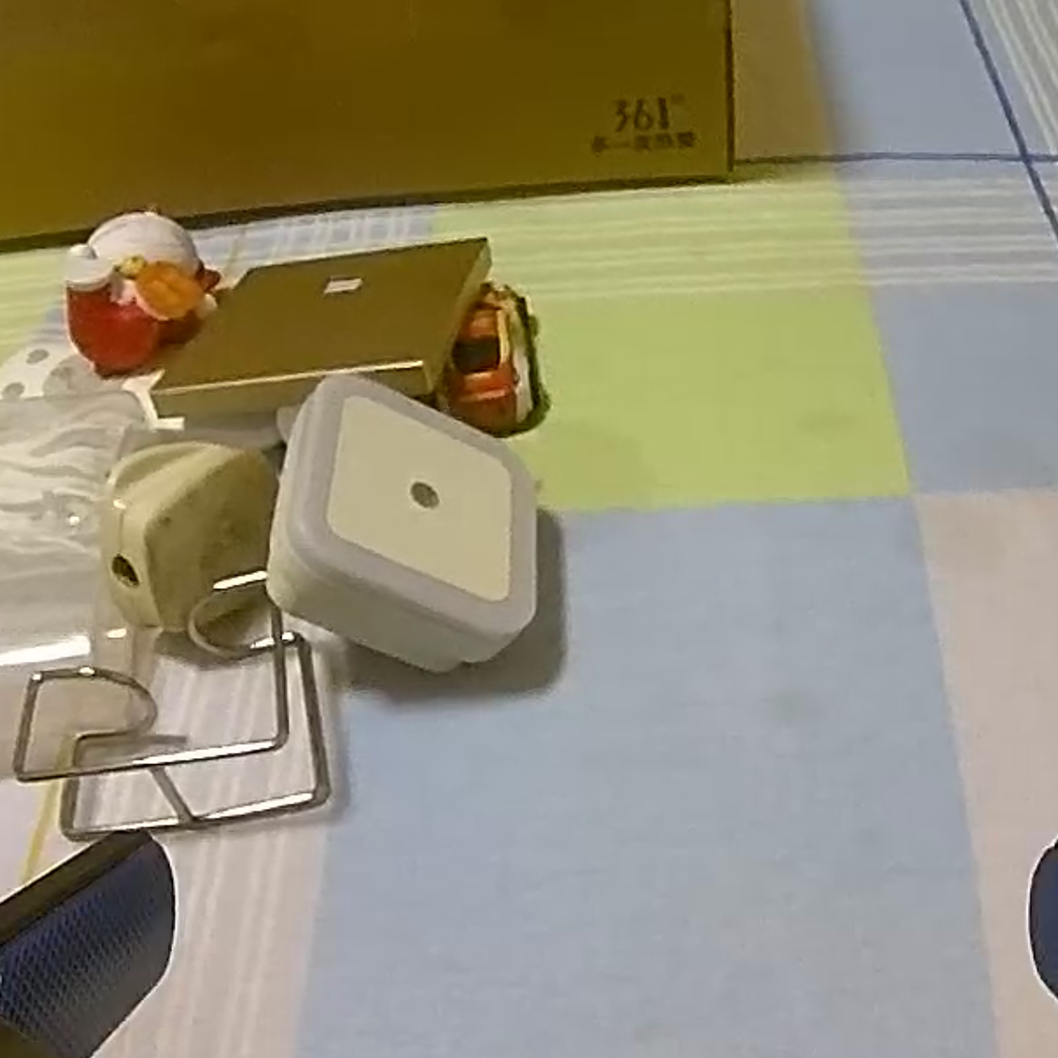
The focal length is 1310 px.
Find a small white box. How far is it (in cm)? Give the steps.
Location: (407, 524)
Endpoints: (282, 477), (536, 587)
Apparent size = √((536 - 282)² + (587 - 477)²) = 277 px
Actual size ≈ 6.6 cm
Depth = focal length · actual size / apparent size = 1310 · 6.6 / 277 = 31.2 cm
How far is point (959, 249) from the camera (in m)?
0.425
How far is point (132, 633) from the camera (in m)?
0.336
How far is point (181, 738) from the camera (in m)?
0.314
